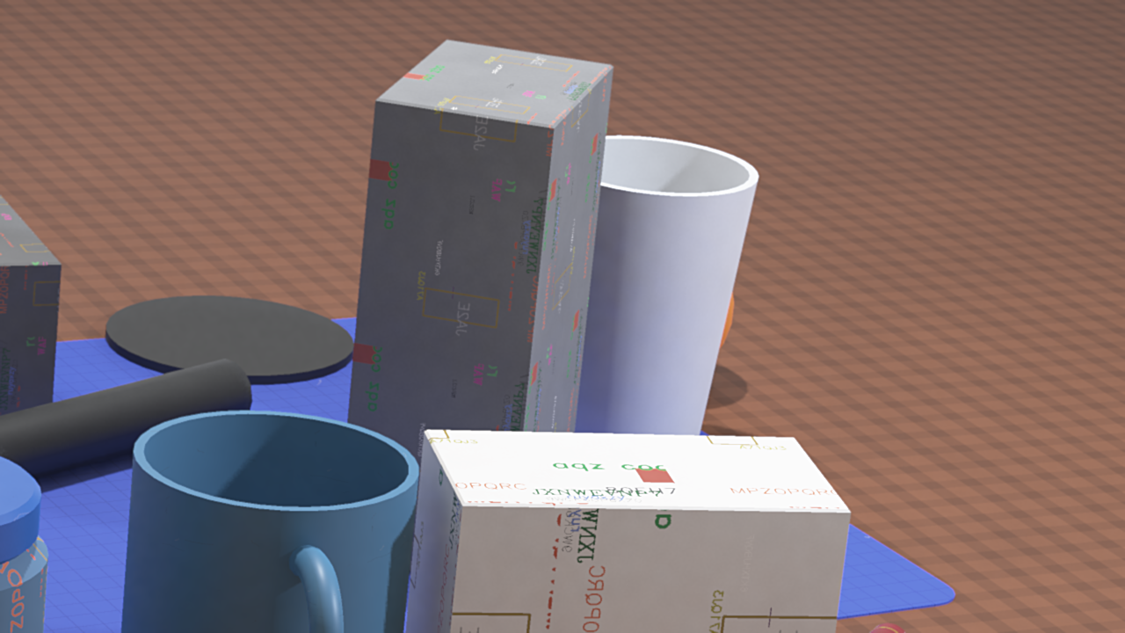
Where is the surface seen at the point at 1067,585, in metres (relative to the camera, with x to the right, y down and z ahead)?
(0.177, 0.094, 1.389)

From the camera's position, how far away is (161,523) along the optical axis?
1.17 meters

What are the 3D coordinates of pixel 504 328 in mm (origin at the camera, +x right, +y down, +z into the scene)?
(-19, 4, 1303)

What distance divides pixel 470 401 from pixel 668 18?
34.11 inches

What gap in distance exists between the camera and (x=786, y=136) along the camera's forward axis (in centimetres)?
193.9

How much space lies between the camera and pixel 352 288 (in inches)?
64.33

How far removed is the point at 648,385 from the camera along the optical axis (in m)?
1.43

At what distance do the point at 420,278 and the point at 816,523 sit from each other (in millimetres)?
179

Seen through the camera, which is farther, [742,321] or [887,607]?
[742,321]

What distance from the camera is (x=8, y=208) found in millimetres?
1480

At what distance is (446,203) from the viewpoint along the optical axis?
50.99 inches

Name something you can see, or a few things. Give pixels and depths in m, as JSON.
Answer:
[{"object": "cup", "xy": [660, 284], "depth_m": 1.414}]

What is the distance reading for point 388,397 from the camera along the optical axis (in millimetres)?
1319

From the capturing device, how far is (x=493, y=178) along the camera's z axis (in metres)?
1.29

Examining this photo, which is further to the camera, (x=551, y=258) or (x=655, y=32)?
(x=655, y=32)

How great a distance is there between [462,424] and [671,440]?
0.323 ft

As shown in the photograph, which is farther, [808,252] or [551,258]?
[808,252]

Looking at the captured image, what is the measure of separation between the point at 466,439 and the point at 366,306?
10.1 cm
